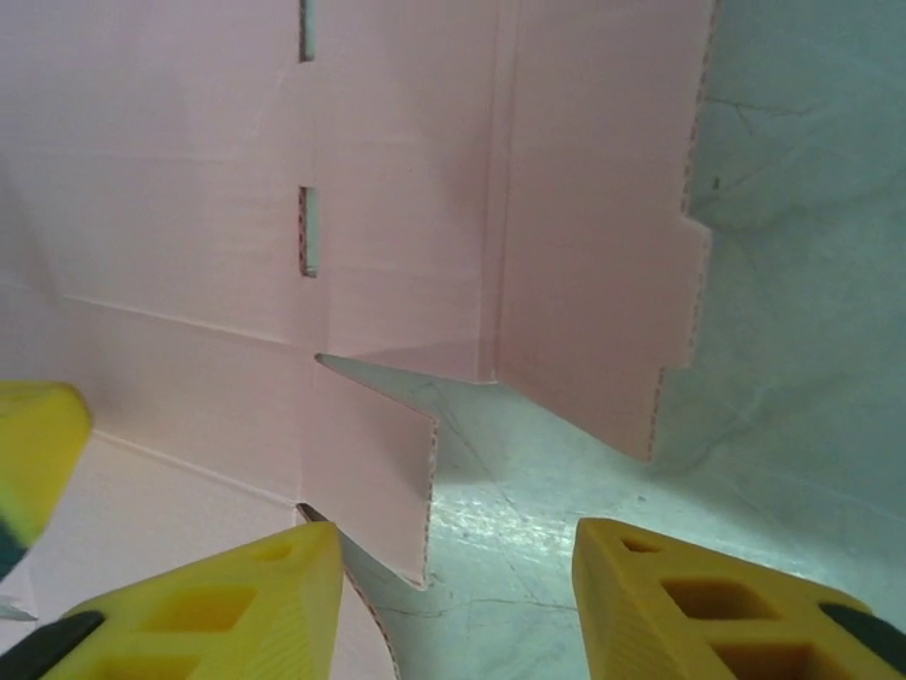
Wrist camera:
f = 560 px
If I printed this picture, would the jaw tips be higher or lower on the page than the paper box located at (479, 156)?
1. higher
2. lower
2

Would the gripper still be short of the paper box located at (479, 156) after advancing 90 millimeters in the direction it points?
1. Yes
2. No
2

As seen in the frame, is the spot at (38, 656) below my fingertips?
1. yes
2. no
1

